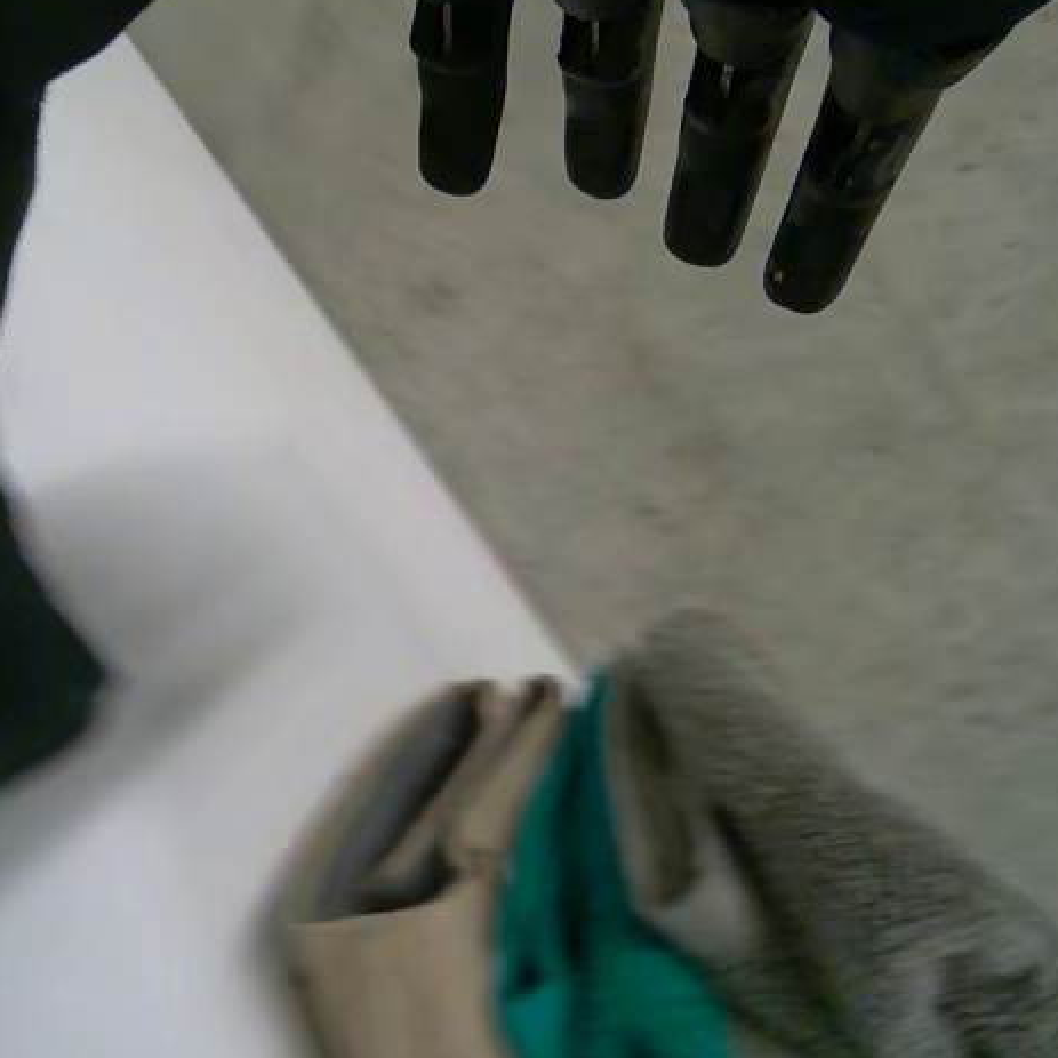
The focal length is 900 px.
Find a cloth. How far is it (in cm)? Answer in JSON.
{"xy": [842, 928], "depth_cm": 19.1}
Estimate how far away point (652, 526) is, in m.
0.606
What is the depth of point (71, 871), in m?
0.221
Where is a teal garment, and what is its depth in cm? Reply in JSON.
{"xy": [595, 992], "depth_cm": 21.4}
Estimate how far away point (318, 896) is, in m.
0.285
